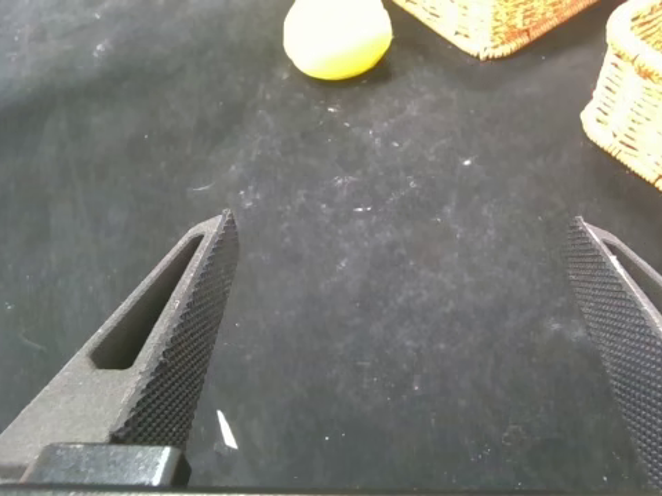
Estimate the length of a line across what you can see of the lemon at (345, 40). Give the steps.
Actual size ≈ 8.2 cm
Edges: (283, 40), (390, 40)
Size in pixels = 390 - 283 = 107 px
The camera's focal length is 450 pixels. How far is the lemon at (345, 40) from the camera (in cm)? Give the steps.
Distance from the camera = focal length · actual size / size in pixels = 450 · 8.2 / 107 = 34.5 cm
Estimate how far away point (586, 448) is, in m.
0.197
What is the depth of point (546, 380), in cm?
21.5
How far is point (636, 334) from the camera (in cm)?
9.6
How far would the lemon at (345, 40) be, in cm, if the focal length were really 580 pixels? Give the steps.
Distance from the camera = focal length · actual size / size in pixels = 580 · 8.2 / 107 = 44.4 cm
